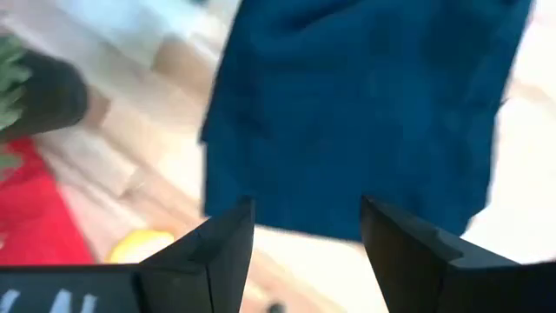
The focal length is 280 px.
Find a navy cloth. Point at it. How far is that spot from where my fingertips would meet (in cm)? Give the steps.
Where the fingertips would meet: at (311, 205), depth: about 10.9 cm
Navy cloth: at (361, 81), depth: about 20.7 cm
Ahead = object depth - fingertip depth = 20.7 - 10.9 = 9.8 cm
Right of the fingertips: about 4.7 cm
Down from the fingertips: about -7.4 cm
Distance = sqrt(ahead^2 + right^2 + down^2) = sqrt(9.8^2 + 4.7^2 + (-7.4)^2) = 13.1 cm
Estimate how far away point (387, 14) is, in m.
0.18
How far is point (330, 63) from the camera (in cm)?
20.0
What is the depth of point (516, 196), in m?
0.21
